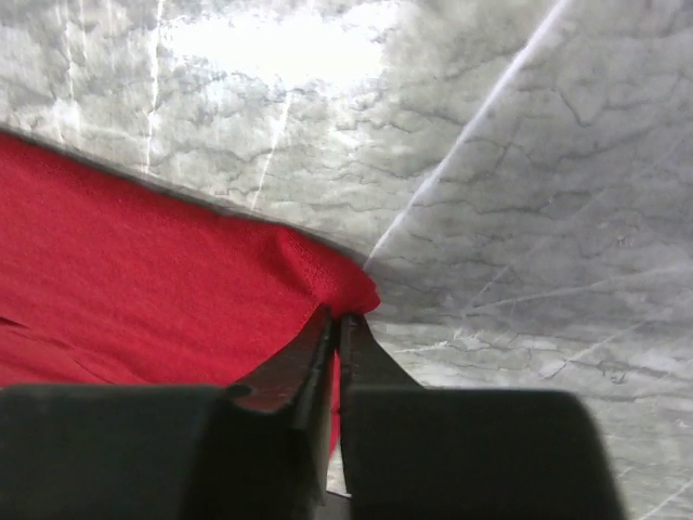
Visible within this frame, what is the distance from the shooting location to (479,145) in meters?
0.099

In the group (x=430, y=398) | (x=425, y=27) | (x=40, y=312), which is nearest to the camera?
(x=430, y=398)

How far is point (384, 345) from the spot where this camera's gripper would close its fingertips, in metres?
0.024

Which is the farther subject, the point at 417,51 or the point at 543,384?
the point at 543,384

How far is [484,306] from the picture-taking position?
0.438ft

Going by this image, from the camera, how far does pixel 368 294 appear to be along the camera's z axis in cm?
13.6

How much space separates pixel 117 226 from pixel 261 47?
0.086 metres

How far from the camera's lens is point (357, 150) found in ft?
0.353

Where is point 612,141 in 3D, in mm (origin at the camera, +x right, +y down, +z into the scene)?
(55, -25, 90)

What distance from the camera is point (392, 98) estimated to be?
9.7 cm

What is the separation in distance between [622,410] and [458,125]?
123mm

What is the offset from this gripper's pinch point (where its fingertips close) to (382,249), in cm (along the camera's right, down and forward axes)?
(1.4, -2.1, -2.1)

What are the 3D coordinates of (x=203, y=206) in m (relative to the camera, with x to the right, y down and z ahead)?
(-0.049, -0.016, 0.136)

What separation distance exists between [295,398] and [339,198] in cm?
6.5

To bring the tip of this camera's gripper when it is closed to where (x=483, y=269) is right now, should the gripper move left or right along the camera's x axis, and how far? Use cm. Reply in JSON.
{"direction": "right", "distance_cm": 4.3}

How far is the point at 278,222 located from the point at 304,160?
0.025 meters

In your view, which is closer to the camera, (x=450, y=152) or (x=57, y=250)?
(x=450, y=152)

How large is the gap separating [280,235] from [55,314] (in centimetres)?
14.0

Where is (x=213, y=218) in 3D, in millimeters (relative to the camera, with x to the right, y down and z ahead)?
(-45, -13, 135)

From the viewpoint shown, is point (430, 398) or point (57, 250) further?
point (57, 250)

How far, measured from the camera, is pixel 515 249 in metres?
0.116

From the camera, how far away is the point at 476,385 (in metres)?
0.163

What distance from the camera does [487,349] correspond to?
147 millimetres

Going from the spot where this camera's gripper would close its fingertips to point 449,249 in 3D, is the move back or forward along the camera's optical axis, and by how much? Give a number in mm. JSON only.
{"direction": "back", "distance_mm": 27}

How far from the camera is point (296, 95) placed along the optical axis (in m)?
0.102

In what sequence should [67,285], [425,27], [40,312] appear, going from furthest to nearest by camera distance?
[40,312]
[67,285]
[425,27]
